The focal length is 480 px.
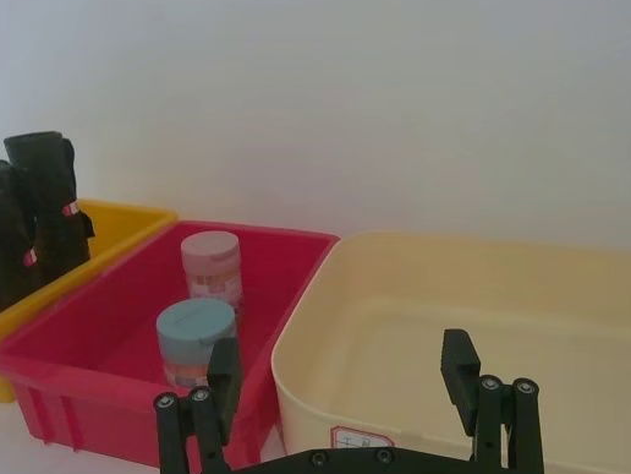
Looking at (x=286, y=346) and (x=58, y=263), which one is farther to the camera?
(x=58, y=263)

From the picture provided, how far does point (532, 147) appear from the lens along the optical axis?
17.20 inches

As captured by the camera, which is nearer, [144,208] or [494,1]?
[494,1]

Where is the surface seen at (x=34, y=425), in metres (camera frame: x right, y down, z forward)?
(-0.185, 0.124, 0.315)

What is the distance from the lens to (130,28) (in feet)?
1.696

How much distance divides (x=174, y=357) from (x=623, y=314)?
1.237 ft

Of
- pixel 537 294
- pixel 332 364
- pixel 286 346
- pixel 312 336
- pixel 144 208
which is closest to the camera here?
pixel 286 346

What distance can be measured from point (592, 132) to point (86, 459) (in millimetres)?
469

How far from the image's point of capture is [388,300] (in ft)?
1.515

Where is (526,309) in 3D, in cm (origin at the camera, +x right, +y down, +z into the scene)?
(19.3, 6.6, 43.4)

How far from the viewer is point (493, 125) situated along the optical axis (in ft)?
1.447

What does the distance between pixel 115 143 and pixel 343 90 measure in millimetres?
290

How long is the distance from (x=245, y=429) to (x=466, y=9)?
0.376 metres

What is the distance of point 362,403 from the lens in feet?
1.168

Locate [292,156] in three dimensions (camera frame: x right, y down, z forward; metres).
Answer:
(-0.024, -0.086, 0.516)

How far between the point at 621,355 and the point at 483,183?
192mm

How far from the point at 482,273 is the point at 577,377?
11.5 cm

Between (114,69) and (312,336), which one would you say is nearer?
(312,336)

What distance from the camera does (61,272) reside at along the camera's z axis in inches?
18.27

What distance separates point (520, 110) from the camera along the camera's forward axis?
42.9 cm

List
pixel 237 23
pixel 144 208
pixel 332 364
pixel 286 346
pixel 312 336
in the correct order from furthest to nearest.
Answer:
1. pixel 144 208
2. pixel 237 23
3. pixel 332 364
4. pixel 312 336
5. pixel 286 346

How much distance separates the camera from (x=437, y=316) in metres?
0.446

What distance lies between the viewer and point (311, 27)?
0.460 meters
